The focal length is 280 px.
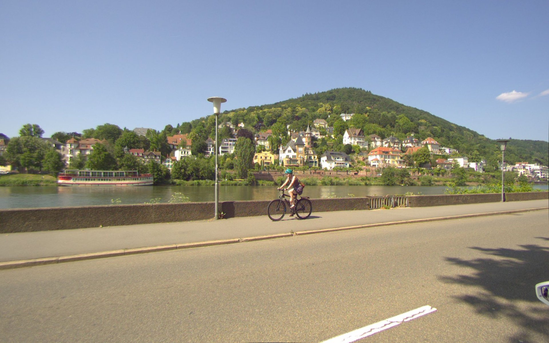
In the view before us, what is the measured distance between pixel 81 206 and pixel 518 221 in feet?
46.9

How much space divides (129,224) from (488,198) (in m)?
22.0

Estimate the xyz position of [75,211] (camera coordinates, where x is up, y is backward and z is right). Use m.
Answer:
(-1.01, -7.67, -5.47)

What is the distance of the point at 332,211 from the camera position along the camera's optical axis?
11.8 metres

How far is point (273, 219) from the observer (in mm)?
9404

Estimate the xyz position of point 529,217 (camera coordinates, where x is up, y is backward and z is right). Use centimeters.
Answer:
(-170, -1143, 1028)

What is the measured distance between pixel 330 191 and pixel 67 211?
10244mm

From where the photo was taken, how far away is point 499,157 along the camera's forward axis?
20.0 meters

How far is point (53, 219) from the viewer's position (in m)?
7.46

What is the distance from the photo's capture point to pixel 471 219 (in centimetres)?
1058

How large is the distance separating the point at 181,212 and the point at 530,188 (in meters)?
30.4

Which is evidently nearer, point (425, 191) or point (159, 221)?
point (159, 221)

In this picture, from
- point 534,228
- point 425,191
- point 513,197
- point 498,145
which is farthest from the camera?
point 513,197

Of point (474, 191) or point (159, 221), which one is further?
point (474, 191)

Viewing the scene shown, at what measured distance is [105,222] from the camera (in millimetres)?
8052

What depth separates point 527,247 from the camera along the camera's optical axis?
6216mm

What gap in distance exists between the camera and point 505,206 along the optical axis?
14.8 m

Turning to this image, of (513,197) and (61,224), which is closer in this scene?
(61,224)

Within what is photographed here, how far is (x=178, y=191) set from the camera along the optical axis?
10046 mm

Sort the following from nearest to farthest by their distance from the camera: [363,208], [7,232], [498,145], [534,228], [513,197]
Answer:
[7,232]
[534,228]
[363,208]
[498,145]
[513,197]

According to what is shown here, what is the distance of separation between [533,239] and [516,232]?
42.8 inches

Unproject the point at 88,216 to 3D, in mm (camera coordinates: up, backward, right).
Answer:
(-1159, -7841, -5229)

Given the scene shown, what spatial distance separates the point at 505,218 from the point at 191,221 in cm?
1193
